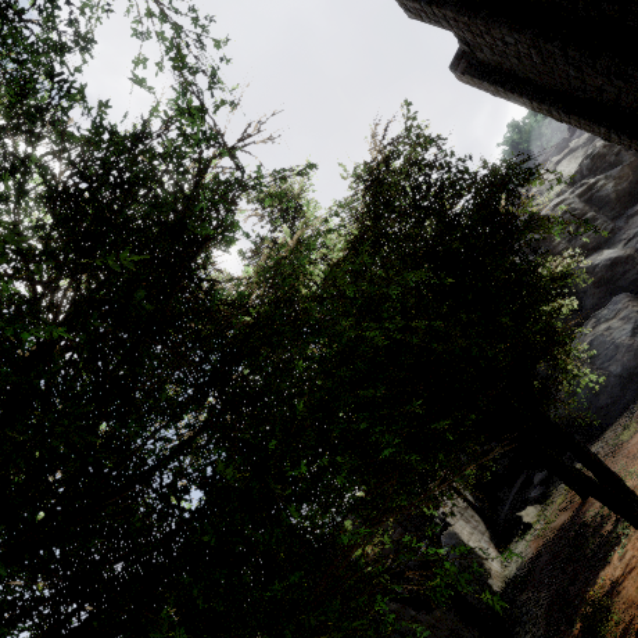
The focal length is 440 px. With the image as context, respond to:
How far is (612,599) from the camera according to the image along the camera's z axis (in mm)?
9648

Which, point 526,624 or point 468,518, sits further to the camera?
point 468,518

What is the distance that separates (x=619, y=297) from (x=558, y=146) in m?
55.0

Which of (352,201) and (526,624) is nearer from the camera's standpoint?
(352,201)

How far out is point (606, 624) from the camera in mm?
8971

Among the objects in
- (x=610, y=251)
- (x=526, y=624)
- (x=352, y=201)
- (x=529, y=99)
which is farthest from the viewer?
(x=610, y=251)

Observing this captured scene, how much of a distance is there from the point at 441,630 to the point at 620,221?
23453mm

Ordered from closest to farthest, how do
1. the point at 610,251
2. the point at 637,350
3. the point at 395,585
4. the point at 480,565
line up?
1. the point at 395,585
2. the point at 480,565
3. the point at 637,350
4. the point at 610,251

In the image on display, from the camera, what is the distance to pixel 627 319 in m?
20.4

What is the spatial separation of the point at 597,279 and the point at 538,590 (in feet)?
53.7

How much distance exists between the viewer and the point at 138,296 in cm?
164

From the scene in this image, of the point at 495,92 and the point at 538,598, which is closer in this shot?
the point at 538,598

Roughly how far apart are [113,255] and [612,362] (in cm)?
2345

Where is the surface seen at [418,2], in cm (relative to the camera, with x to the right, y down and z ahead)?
(254, -810, 1157)

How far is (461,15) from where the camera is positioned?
36.0ft

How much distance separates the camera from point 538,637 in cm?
1120

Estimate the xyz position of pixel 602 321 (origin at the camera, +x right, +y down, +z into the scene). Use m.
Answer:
(14.04, 0.12, 21.65)

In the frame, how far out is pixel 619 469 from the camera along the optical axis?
47.5 feet

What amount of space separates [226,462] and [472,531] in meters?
20.9

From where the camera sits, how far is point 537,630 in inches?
454

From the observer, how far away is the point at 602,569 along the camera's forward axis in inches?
431

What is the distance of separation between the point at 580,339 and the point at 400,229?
669 inches

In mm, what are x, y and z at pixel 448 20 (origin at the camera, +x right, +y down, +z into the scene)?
(3346, -7699, 11628)
